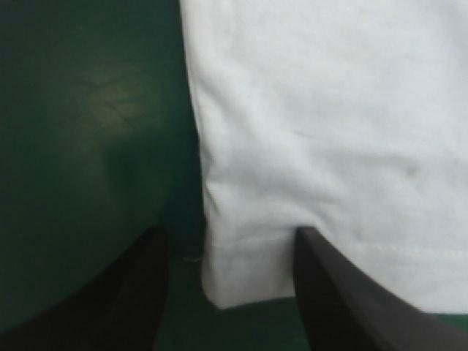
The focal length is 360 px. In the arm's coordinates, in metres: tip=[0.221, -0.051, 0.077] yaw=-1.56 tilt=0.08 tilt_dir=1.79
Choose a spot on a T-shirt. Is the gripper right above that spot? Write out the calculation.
T-shirt: pixel (241, 278)
Spot straight below the gripper: (235, 252)
Error right in the picture ~ 0.002 m
Error up in the picture ~ -0.011 m
Picture right, in the arm's axes = (cos(yaw), sin(yaw)) = (cos(-1.56), sin(-1.56)) = (0.011, -1.000)
Picture up, in the arm's axes = (-sin(yaw), cos(yaw)) = (1.000, 0.011)
Move = error right * picture right + error up * picture up = 0.002 * (0.011, -1.000) + (-0.011) * (1.000, 0.011) = (-0.011, -0.002) m
Target = tip + move = (0.221, -0.051) + (-0.011, -0.002) = (0.210, -0.053) m
Length of the move = sqrt((-0.011)**2 + (-0.002)**2) = 0.011 m
Lined up (within 0.02 m)? 0.011 < 0.02, so yes
